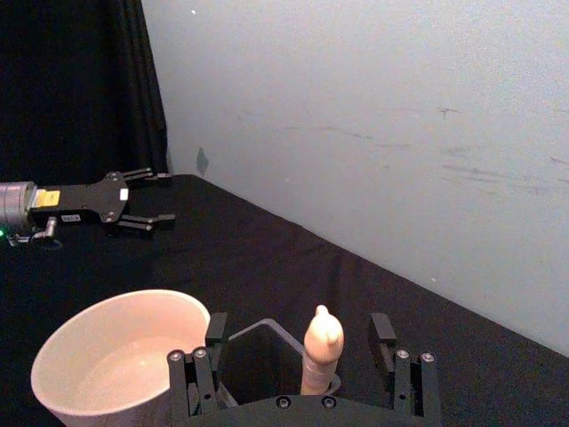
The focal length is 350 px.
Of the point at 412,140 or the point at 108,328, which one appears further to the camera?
the point at 412,140

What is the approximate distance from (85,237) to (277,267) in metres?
0.35

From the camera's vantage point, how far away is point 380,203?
1.568 feet

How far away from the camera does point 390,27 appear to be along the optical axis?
1.293ft

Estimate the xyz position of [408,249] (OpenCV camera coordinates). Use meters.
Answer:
(0.167, 0.047, 0.462)

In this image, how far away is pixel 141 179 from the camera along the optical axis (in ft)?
1.43

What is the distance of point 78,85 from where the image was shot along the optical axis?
2.865ft

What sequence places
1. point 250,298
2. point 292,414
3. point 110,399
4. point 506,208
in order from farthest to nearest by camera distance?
1. point 250,298
2. point 506,208
3. point 110,399
4. point 292,414

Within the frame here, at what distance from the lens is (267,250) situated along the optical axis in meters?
0.54

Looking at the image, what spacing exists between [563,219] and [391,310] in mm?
189

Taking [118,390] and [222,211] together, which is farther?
[222,211]

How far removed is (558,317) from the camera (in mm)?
346

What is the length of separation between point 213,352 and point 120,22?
98.3cm

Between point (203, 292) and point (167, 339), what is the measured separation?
4.60 inches

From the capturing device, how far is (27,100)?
815 millimetres

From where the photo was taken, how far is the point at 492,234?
37.3cm

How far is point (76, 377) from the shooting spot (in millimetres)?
285

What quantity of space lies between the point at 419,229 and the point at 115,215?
36.0 centimetres

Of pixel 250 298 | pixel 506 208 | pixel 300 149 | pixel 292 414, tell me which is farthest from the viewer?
pixel 300 149

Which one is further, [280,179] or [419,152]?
[280,179]

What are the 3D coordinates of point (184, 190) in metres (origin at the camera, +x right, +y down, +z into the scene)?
(-0.227, -0.053, 0.811)

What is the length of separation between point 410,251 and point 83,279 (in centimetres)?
44.8

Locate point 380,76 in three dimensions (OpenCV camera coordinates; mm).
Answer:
(118, -166, 422)
